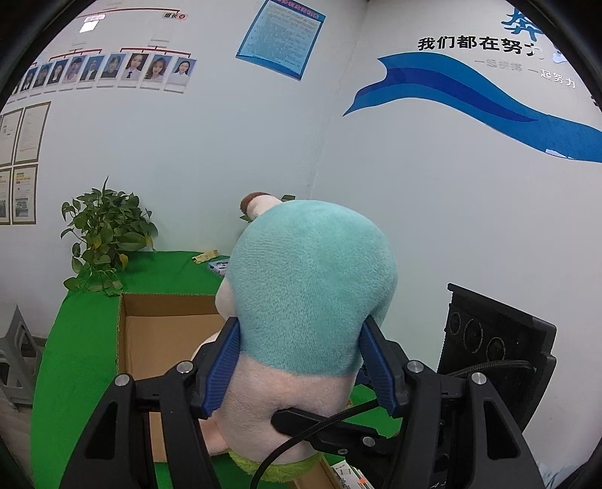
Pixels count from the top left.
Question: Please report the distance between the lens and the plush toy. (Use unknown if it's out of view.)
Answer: roughly 102 mm

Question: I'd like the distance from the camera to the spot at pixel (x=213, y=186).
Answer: roughly 1136 mm

